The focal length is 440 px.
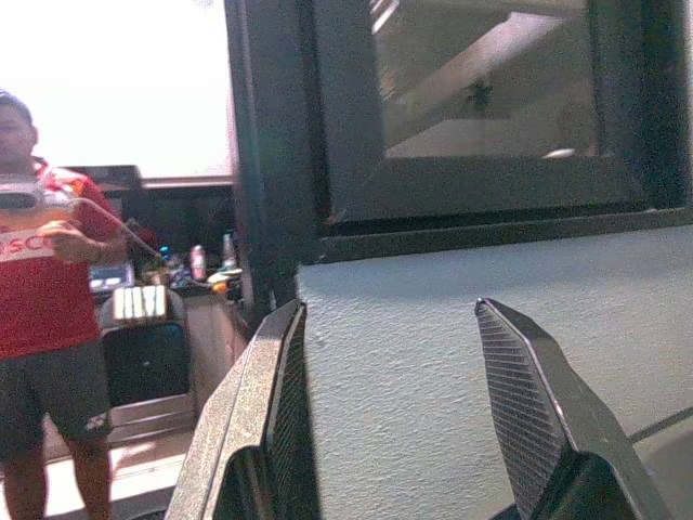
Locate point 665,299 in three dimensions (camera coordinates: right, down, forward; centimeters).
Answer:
(43.3, 6.0, 59.1)

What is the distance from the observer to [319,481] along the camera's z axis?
39.7cm

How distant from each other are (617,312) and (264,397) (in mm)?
599

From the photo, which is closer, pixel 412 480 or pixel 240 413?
pixel 240 413

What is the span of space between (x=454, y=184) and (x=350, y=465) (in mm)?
312

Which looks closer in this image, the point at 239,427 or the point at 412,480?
the point at 239,427

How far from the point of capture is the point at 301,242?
0.391 metres

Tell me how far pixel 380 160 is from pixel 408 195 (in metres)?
0.048

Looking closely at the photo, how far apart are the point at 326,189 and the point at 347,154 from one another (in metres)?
0.039

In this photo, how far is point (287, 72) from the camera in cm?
38.3

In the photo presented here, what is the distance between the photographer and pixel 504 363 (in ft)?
0.309

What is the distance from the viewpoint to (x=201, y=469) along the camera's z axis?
2.48 inches

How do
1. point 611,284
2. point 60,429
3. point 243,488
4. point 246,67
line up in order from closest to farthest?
point 243,488, point 246,67, point 611,284, point 60,429

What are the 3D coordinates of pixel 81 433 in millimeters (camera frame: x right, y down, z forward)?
(-807, 541, 1320)

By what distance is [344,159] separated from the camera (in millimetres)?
419

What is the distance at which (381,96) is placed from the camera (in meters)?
0.446

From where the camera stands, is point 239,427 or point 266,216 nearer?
point 239,427

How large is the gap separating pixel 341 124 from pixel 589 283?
36.1cm

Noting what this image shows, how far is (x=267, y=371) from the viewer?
0.079 meters

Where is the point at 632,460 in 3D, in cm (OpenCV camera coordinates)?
(4.3, 3.1, 6.6)

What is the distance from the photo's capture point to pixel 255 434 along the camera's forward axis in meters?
0.068

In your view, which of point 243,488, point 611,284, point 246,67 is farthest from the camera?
point 611,284

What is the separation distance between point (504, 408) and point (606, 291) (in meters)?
0.537
